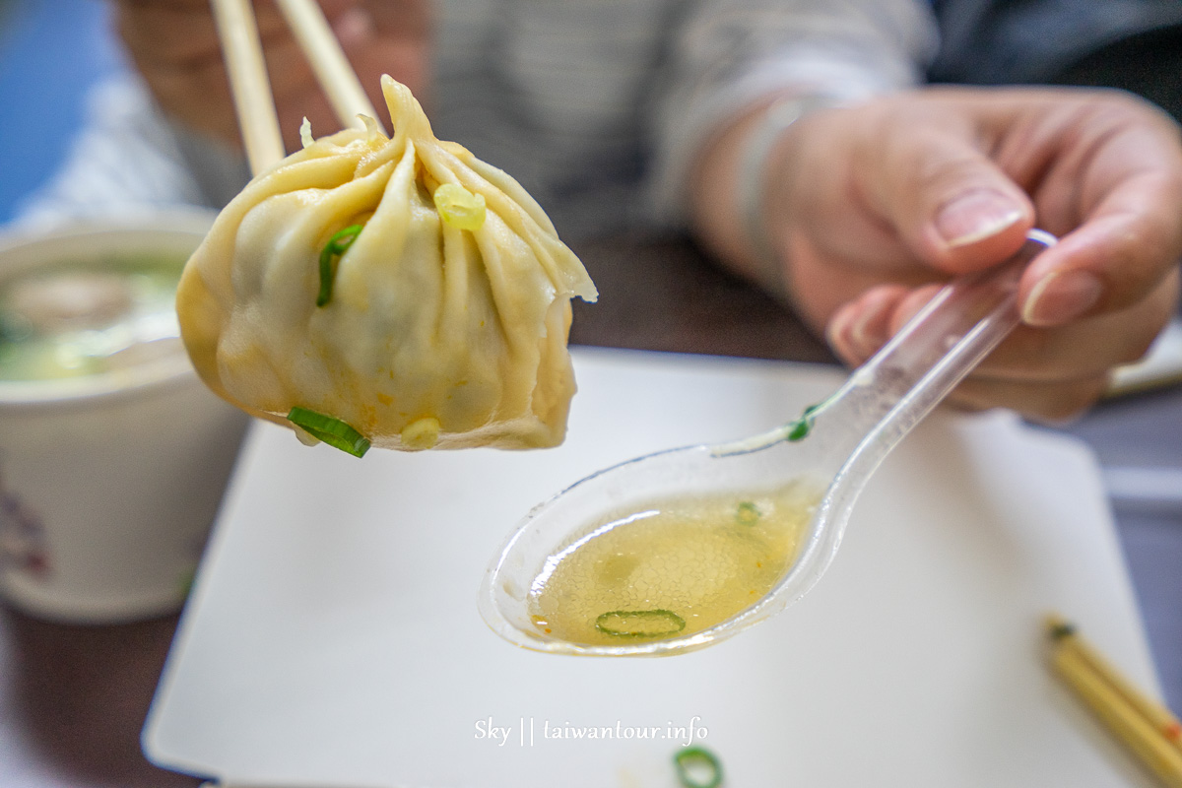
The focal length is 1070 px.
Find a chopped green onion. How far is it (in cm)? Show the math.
Pixel: (639, 623)
Edges: (595, 623), (685, 623)
Size in pixels = 685 − 595 = 90 px
Real size ≈ 1.4 cm
Distance from the camera = focal length × real size ÷ size in pixels = 1070 × 1.4 ÷ 90 = 16.6 cm
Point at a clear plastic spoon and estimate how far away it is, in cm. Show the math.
Pixel: (772, 462)
Edges: (492, 627), (1051, 244)
Size in pixels = √((1051 − 492)² + (627 − 244)²) = 678 px
Real size ≈ 11.8 cm
Distance from the camera = focal length × real size ÷ size in pixels = 1070 × 11.8 ÷ 678 = 18.6 cm
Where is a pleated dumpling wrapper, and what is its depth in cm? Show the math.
Pixel: (386, 296)
Edges: (191, 258), (567, 332)
Size in pixels = √((567 − 191)² + (332 − 258)²) = 383 px
Real size ≈ 5.4 cm
Distance from the camera = focal length × real size ÷ size in pixels = 1070 × 5.4 ÷ 383 = 15.1 cm
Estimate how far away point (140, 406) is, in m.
0.20
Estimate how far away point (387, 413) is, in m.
0.15
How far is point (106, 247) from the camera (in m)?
0.23
